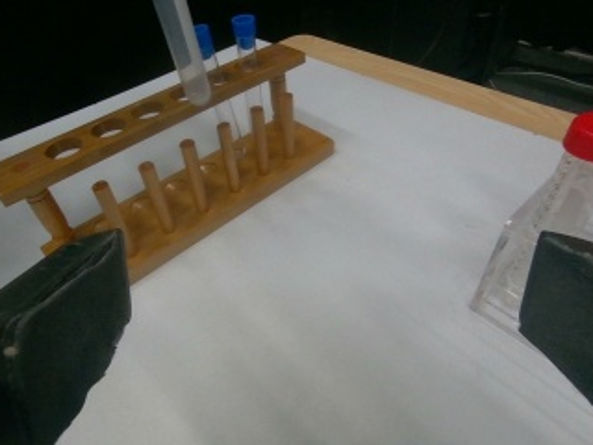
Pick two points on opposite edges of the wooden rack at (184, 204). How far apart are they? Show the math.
True size ≈ 19.3 cm
Opposite edges: (47, 229), (295, 121)
Apparent size = √((295 - 47)² + (229 - 121)²) = 270 px
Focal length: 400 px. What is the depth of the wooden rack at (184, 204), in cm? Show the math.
Depth = focal length × true size / apparent size = 400 × 19.3 / 270 = 28.6 cm
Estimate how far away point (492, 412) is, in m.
0.20
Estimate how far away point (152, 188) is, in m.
0.26
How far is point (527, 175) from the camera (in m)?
0.33
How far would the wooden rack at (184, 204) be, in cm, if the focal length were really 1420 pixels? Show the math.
Depth = focal length × true size / apparent size = 1420 × 19.3 / 270 = 101.5 cm
